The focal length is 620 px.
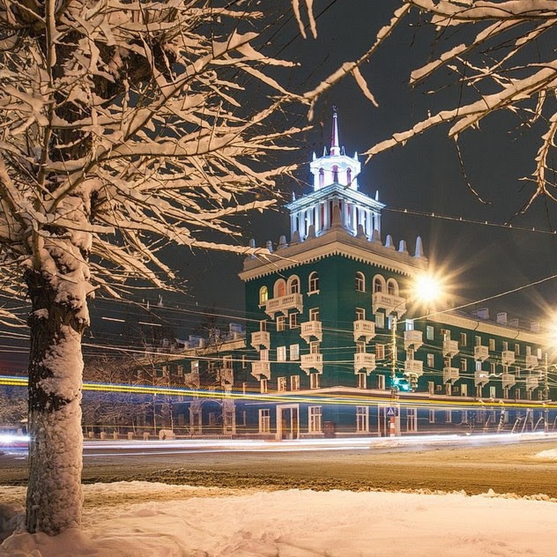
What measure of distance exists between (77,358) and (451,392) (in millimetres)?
51854

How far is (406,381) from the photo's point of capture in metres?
31.1

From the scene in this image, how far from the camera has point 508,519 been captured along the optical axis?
22.7 feet

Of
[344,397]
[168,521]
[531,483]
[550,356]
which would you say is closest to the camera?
[168,521]

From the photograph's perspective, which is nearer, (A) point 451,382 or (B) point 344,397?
(B) point 344,397

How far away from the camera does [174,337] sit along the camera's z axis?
5056 centimetres

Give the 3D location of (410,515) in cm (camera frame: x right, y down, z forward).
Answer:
(154, 278, 721)

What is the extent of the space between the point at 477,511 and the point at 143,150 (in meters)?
5.79

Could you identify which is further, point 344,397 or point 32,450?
point 344,397

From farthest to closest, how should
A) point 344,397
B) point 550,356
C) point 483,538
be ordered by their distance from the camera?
point 550,356
point 344,397
point 483,538

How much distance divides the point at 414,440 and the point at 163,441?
636 inches

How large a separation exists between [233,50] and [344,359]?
1482 inches

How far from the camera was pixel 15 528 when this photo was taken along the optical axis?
258 inches

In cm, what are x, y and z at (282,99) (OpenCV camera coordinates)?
(4, -176, 608)

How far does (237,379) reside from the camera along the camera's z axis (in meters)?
52.4

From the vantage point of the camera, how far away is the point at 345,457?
78.7 feet

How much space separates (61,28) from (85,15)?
115 cm

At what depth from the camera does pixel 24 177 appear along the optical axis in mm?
6473

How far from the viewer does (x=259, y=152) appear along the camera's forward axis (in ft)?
24.4

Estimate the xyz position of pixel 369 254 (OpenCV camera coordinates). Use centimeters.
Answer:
(654, -176, 4444)

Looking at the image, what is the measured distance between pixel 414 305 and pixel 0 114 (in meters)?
42.6

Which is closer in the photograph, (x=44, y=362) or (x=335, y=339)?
(x=44, y=362)

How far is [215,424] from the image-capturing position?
54.5 meters
